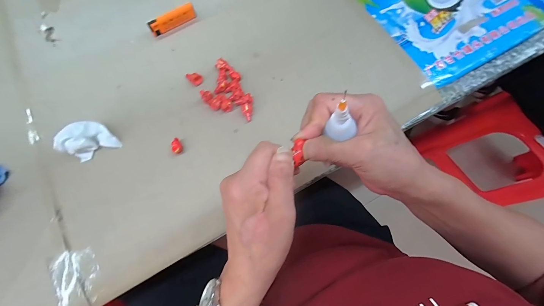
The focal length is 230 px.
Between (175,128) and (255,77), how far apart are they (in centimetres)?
14.4

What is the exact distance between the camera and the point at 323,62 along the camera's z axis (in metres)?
0.38

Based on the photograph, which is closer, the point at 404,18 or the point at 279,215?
the point at 279,215

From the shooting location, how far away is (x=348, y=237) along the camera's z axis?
1.074ft

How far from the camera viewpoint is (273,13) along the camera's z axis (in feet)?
1.36

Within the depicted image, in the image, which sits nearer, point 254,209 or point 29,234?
point 254,209

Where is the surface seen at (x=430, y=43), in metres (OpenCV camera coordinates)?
(0.258, -0.179, 0.382)

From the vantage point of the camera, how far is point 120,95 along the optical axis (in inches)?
13.89

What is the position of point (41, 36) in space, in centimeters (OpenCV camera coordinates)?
(-39.2, -19.9, 40.0)

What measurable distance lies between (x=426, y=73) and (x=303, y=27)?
21.1 centimetres

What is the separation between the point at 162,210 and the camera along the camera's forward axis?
0.32 metres

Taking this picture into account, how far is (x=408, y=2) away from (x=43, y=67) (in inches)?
24.56

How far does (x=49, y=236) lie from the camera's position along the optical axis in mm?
299

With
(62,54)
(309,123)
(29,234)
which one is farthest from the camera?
(62,54)

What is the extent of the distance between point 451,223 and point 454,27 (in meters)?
0.35

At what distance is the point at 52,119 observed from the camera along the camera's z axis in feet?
1.10

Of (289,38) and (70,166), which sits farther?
(289,38)

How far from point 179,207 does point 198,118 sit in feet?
0.43

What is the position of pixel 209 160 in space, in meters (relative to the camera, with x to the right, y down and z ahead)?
(-0.090, 0.010, 0.335)

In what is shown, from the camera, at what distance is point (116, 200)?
1.043 ft

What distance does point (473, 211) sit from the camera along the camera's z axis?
0.21 metres

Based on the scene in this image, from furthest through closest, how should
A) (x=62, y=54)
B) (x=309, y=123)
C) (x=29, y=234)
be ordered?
(x=62, y=54) > (x=29, y=234) > (x=309, y=123)

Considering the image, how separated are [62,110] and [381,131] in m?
0.42
